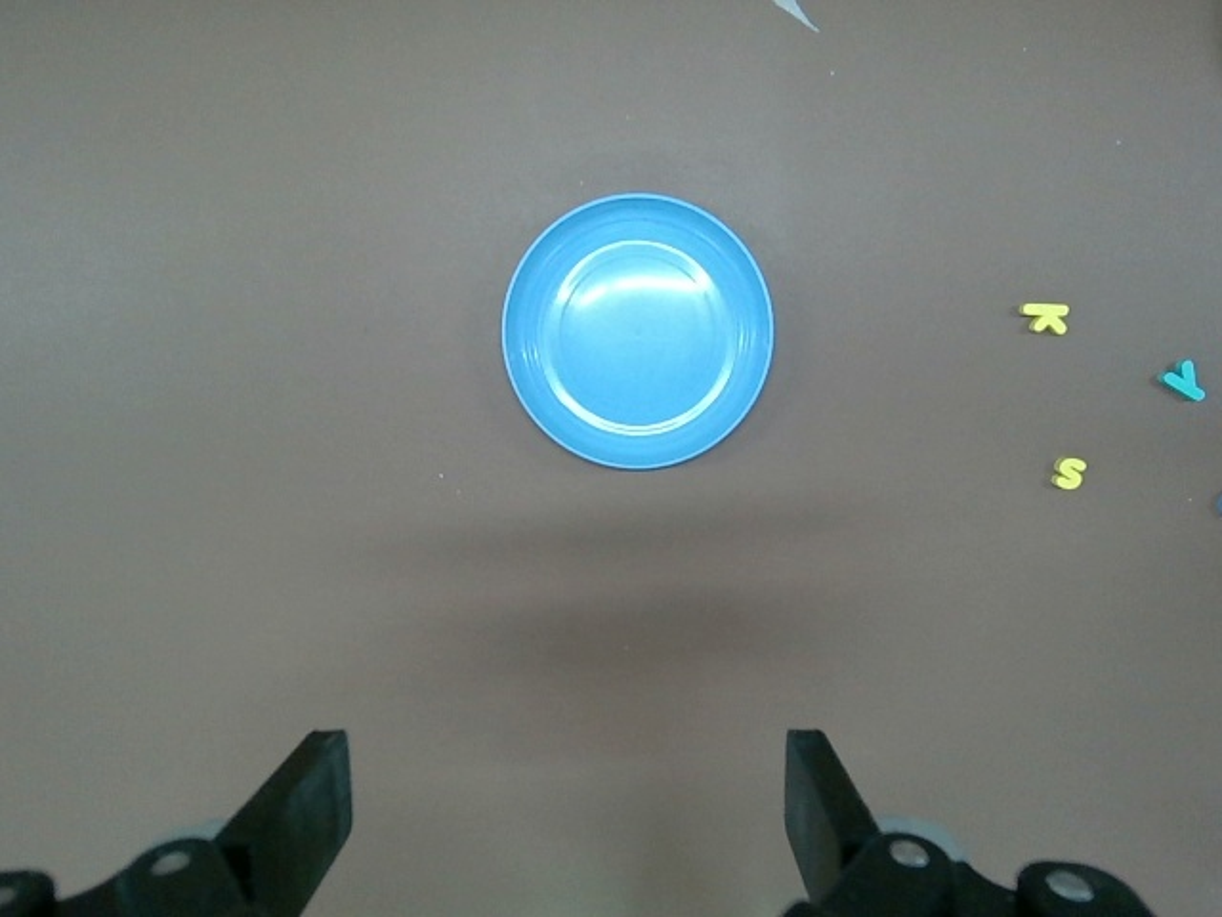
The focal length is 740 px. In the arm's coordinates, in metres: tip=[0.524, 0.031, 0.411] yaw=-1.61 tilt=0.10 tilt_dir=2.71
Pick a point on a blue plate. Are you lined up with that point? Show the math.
Blue plate: pixel (638, 333)
Going straight down, the gripper lands at: (624, 452)
Gap right in the picture ≈ 0.012 m
Gap up in the picture ≈ 0.089 m
Picture right, in the arm's axes = (cos(yaw), sin(yaw)) = (cos(-1.61), sin(-1.61)) = (-0.039, -0.999)
Picture up, in the arm's axes = (-sin(yaw), cos(yaw)) = (0.999, -0.039)
Move = gap right × picture right + gap up × picture up = 0.012 × (-0.039, -0.999) + 0.089 × (0.999, -0.039) = (0.088, -0.015) m
Goal = tip + move = (0.524, 0.031) + (0.088, -0.015) = (0.612, 0.016) m
Distance to move = √(0.088² + (-0.015)²) = 0.089 m
Lined up (within 0.02 m)? 0.089 ≥ 0.02, so no
